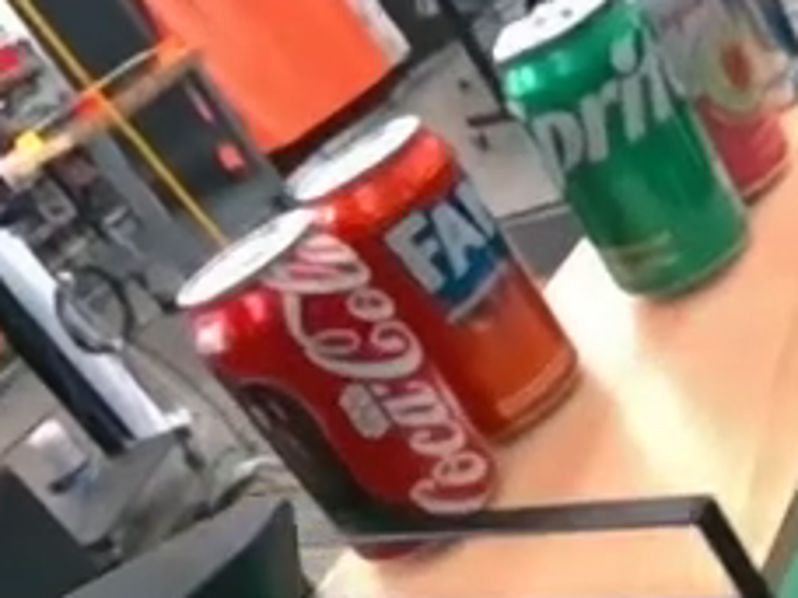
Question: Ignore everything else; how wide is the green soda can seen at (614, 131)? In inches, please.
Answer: 2.3 inches

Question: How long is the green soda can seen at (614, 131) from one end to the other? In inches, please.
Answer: 5.0 inches

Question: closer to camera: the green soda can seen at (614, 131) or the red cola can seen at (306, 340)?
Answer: the red cola can

